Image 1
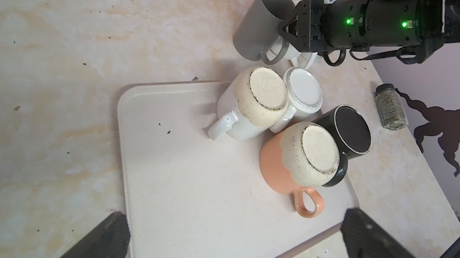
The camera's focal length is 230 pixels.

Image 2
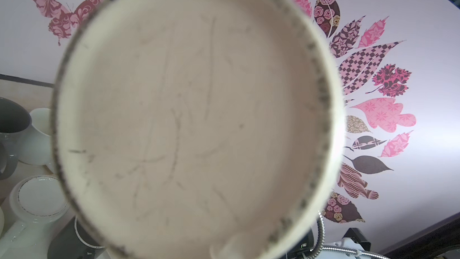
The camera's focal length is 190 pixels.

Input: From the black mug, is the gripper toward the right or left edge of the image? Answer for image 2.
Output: right
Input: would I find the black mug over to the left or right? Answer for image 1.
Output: right
